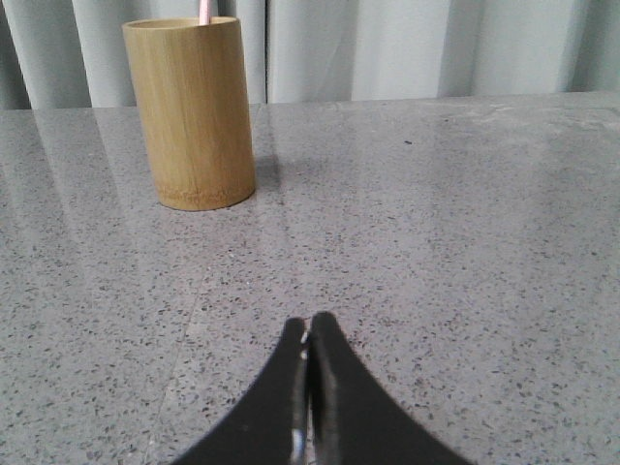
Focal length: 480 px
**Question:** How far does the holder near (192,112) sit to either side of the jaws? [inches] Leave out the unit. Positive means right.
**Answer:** -3.2

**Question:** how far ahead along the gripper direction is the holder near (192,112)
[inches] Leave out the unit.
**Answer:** 9.0

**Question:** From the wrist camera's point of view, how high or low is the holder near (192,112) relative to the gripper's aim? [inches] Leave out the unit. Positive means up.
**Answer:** 1.0

